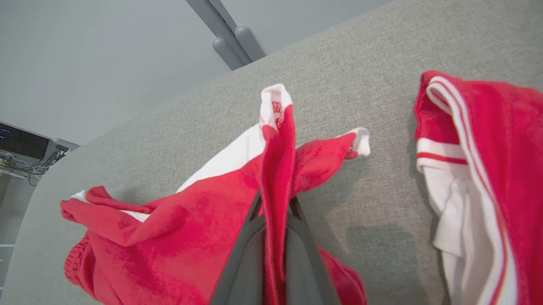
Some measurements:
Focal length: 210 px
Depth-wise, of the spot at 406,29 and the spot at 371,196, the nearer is the spot at 371,196.
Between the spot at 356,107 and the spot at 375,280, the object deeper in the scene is the spot at 356,107.
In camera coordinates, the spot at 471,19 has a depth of 6.0 inches.
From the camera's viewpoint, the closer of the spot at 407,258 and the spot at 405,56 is the spot at 407,258.
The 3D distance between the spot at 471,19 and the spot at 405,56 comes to 2.2 inches.
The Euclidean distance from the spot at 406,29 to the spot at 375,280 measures 8.0 inches.
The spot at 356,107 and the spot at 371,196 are 2.9 inches apart.
